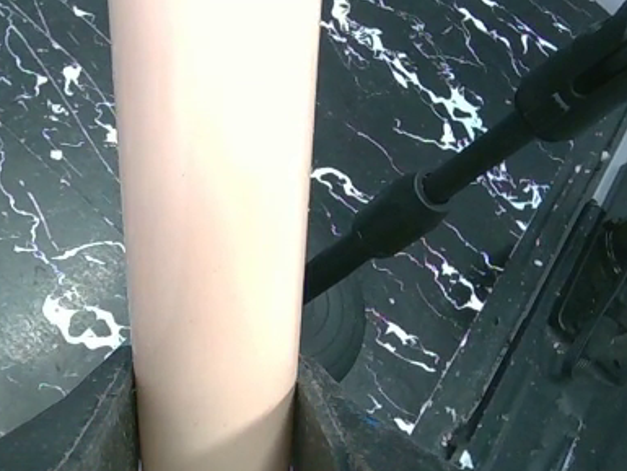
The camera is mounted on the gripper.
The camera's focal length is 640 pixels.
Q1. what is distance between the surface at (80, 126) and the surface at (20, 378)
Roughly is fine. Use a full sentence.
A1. From the surface at (80, 126) to the surface at (20, 378) it is 149 millimetres.

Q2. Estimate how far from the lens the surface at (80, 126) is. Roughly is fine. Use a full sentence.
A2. The distance from the camera to the surface at (80, 126) is 356 millimetres.

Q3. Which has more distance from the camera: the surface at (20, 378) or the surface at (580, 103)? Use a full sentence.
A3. Between the surface at (580, 103) and the surface at (20, 378), the more distant from the lens is the surface at (20, 378).

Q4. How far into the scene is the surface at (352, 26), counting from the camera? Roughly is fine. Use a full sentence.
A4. The distance from the camera to the surface at (352, 26) comes out to 493 millimetres.

